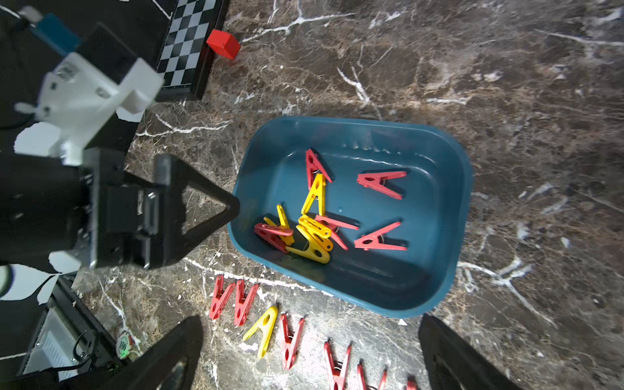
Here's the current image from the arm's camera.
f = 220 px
Which side would I find the red peg at (219, 297) on relative to my fingers, left or right? Tell me briefly.

Left, that's it.

Which side would I find the red clothespin at (373, 180) on relative to my fingers, left or right? Tell me briefly.

Right, that's it.

Estimate how much forward motion is left before the fingertips draw level with the red peg at (219, 297). (Unit: inches) Tell me briefly.

6.6 in along the approach axis.

remaining gripper advance to the red clothespin at (373, 180)? (Unit: inches) Tell me briefly.

Roughly 7.3 in.

